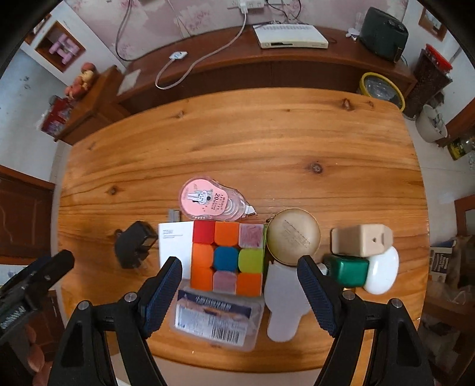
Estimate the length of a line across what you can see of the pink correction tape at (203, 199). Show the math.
True size ≈ 6.7 cm
Edge pixels: (178, 197), (245, 200)
Apparent size = sqrt((245 - 178)^2 + (200 - 197)^2) = 67 px
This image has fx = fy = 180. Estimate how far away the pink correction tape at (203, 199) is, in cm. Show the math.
Depth = focal length * true size / apparent size = 180 * 6.7 / 67 = 18.0 cm
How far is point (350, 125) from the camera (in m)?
0.181
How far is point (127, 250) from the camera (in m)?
0.174
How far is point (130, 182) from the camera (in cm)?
21.5
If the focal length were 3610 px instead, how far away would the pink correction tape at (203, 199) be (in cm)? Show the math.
Depth = focal length * true size / apparent size = 3610 * 6.7 / 67 = 361.0 cm
